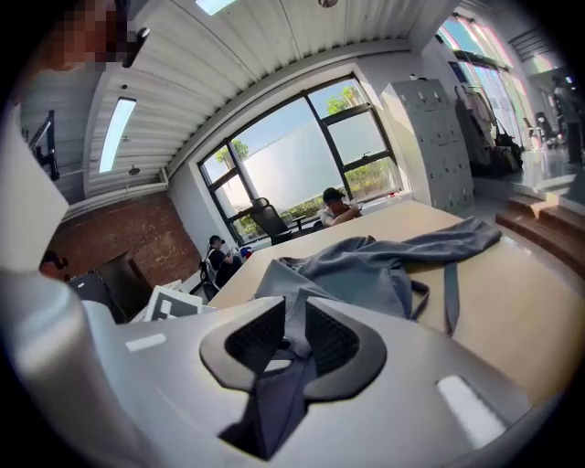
Input: Which is farther away in this picture, the spot at pixel (289,123) or the cloth near (294,322)?
Output: The spot at pixel (289,123) lies farther out.
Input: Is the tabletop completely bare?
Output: No, it is not.
Input: The garment near (366,265) nearer to the lens than the spot at pixel (413,198)? True or false?
Output: True
Input: distance from camera to the spot at pixel (314,189)?
Output: Maybe 2.33 m.
Input: From the camera, how far is the spot at pixel (377,164)?
Output: It's roughly 1.96 m from the lens.
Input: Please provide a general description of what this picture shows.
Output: The picture shows a wide-angle view past a gripper toward a grey cloth item on a light-coloured table, with people seated near a large window in the background.
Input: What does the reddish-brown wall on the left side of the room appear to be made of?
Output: The wall appears to be made of brick.
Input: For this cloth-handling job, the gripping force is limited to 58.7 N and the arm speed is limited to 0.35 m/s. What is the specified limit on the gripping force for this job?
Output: The gripping force is limited to 58.7 N.
